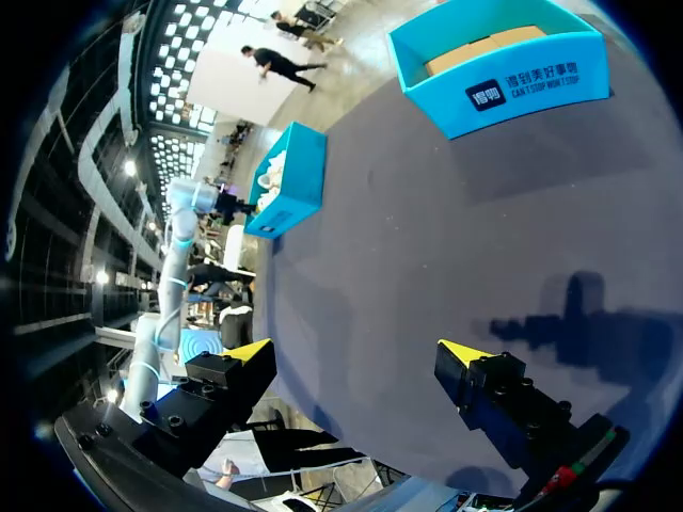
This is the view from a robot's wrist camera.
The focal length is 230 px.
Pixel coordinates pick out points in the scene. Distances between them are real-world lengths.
As the crow flies, the spot at pixel 290,266 to the spot at pixel 337,333 is 32.9 centimetres.
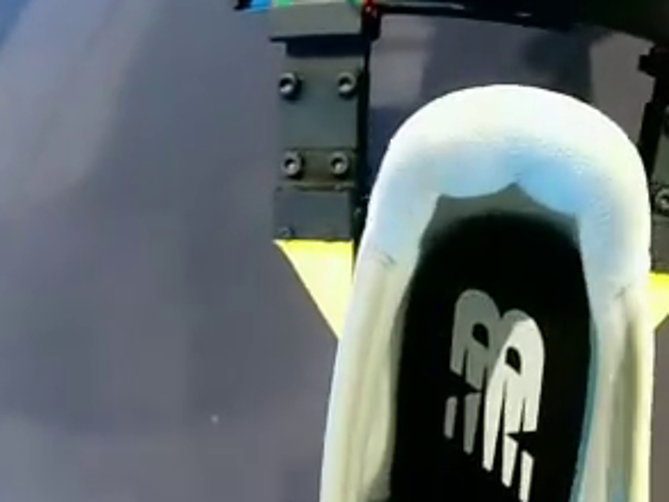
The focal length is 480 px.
As the crow flies, the spot at pixel 87,375 to the spot at pixel 227,318 is 8.5 centimetres.
